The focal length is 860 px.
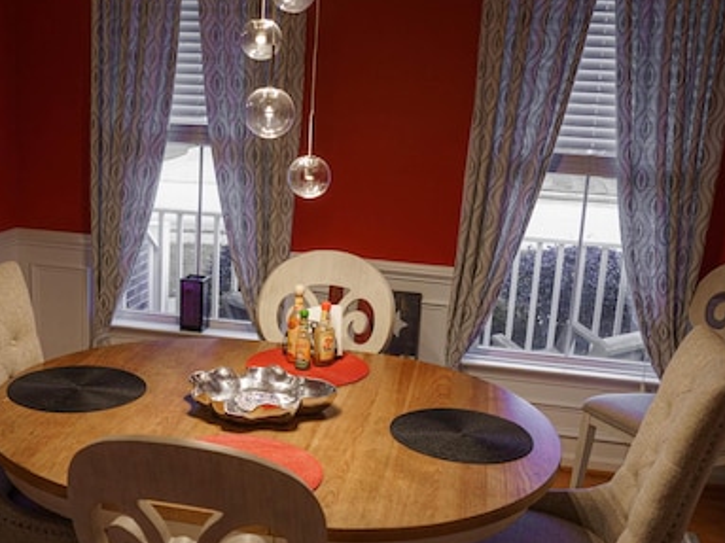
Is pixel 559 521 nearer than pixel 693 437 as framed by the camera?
No

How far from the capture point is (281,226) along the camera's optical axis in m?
3.73

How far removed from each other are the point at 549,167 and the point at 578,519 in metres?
1.80

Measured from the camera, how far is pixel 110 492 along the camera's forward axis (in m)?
1.37

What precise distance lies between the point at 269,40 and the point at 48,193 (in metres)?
2.31

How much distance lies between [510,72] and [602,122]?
45 centimetres

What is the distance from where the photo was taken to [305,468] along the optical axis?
5.98ft

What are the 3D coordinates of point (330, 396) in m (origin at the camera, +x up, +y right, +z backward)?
(-0.32, -0.08, -2.22)

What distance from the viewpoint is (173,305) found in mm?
4216

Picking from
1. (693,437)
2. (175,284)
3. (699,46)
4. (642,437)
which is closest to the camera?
(693,437)

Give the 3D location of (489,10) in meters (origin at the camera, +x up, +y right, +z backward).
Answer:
(1.04, 0.50, -3.49)

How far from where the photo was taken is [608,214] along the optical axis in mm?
3850

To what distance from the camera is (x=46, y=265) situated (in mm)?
4061

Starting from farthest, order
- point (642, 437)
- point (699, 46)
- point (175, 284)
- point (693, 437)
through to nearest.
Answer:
point (175, 284) > point (699, 46) > point (642, 437) > point (693, 437)

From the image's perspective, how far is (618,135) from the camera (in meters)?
3.54

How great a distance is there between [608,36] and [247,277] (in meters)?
1.80

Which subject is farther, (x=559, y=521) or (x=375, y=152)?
(x=375, y=152)

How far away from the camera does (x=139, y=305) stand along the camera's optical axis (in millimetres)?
4182

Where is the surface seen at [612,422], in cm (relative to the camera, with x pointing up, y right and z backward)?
(-56, 92, -325)

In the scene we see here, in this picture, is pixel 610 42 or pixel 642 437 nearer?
pixel 642 437

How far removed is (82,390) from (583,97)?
2.41 meters

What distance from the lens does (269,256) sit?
377 cm

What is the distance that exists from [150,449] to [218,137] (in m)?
2.60
